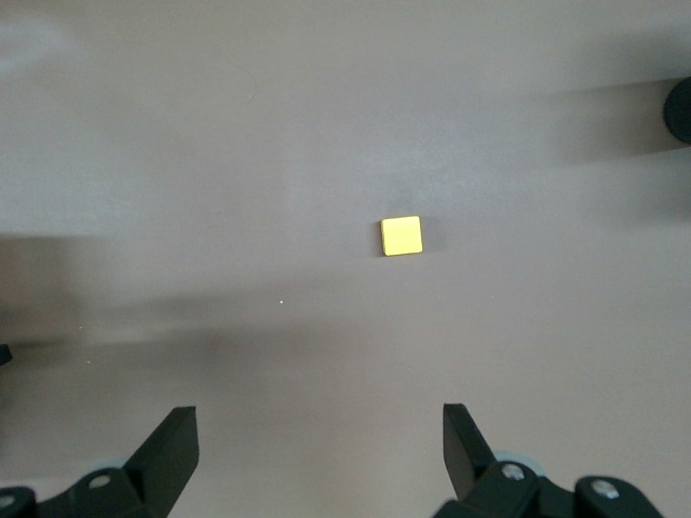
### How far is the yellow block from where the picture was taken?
That's 0.573 meters.

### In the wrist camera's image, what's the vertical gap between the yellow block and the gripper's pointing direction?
Go 0.047 meters up.

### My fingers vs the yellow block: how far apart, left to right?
Probably 0.089 meters right.

